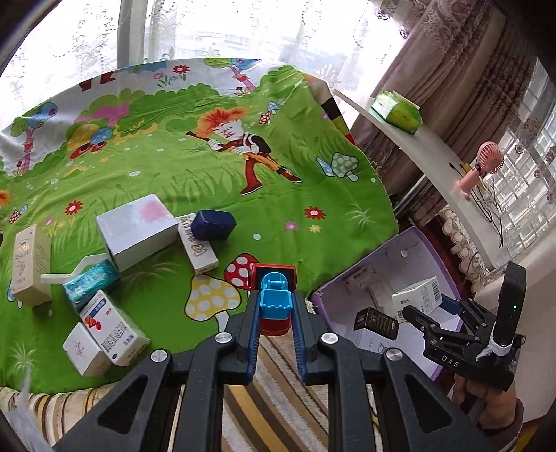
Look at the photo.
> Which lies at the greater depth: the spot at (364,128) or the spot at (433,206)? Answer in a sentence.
The more distant is the spot at (433,206).
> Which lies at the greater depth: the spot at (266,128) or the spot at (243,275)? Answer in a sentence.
The more distant is the spot at (266,128).
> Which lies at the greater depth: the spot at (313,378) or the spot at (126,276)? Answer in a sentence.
The more distant is the spot at (126,276).
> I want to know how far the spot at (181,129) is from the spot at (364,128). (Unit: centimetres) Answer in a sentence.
It's about 81.4 cm.
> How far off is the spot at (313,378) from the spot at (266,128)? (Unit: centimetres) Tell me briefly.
~44.9 cm
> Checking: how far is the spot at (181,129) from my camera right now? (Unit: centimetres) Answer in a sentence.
Its depth is about 37.8 cm.
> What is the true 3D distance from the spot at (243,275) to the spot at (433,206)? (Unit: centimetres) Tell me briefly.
About 149.1 cm, straight-line.
